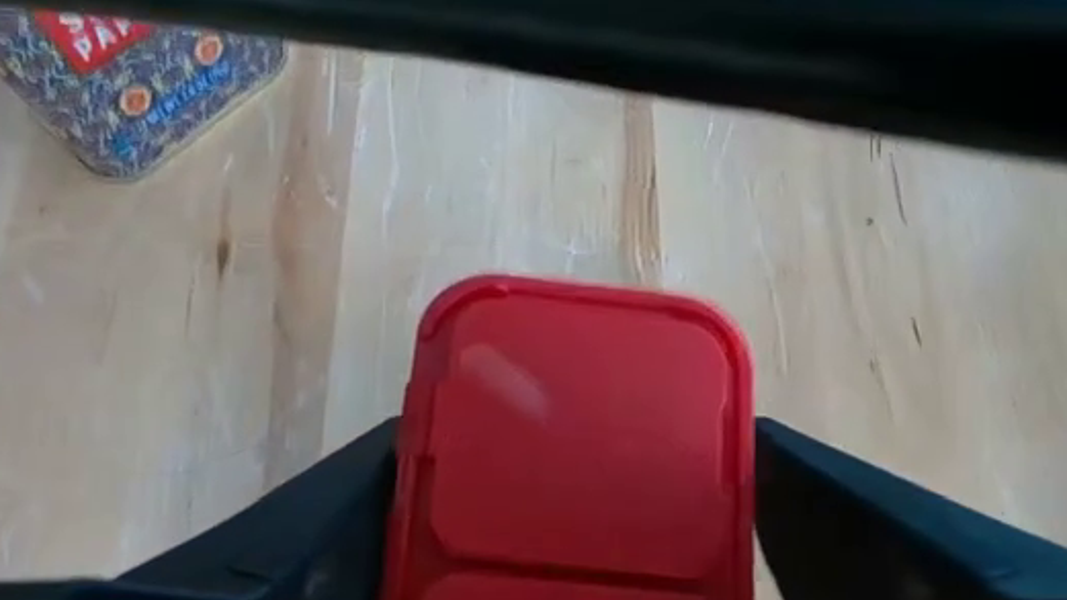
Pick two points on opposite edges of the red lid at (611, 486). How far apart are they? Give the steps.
True span ~ 4.4 cm
Edges: (398, 486), (750, 486)
Apparent span = 750 - 398 = 352 px
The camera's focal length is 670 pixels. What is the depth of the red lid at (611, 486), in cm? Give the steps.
Distance from the camera = focal length * true span / apparent span = 670 * 4.4 / 352 = 8.4 cm
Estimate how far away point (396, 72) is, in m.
0.196
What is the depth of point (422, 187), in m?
0.186
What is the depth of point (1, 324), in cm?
16.6
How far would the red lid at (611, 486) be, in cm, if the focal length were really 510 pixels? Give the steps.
Distance from the camera = focal length * true span / apparent span = 510 * 4.4 / 352 = 6.4 cm
